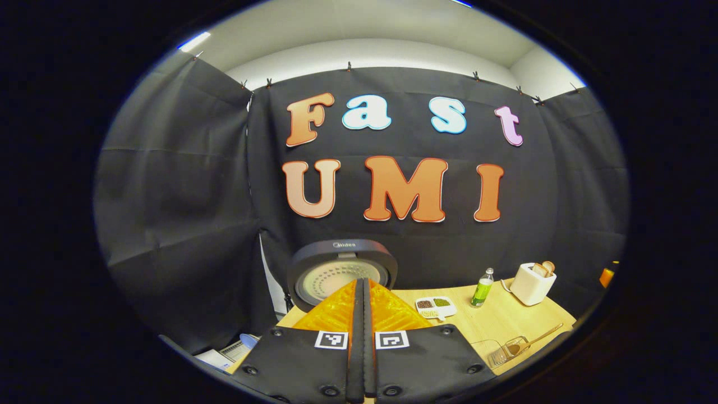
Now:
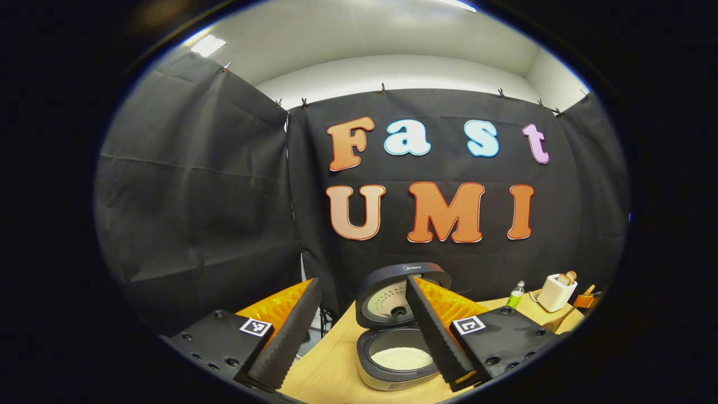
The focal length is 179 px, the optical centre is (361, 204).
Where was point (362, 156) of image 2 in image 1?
[318, 131]
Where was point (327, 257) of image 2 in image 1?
[286, 237]
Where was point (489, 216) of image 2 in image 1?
[453, 195]
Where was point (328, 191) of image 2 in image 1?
[284, 167]
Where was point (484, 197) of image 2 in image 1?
[447, 174]
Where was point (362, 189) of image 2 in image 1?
[317, 164]
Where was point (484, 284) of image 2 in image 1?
[448, 268]
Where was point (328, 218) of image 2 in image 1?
[285, 195]
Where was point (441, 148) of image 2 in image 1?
[403, 123]
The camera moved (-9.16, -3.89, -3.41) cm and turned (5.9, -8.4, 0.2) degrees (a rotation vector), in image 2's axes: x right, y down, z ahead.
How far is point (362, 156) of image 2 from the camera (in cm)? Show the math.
Match in image 1: (318, 131)
Lens distortion: too large to triangulate
Estimated depth: about 89.1 cm
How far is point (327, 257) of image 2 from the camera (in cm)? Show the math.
Match in image 1: (286, 237)
Lens distortion: too large to triangulate
Estimated depth: about 102.7 cm
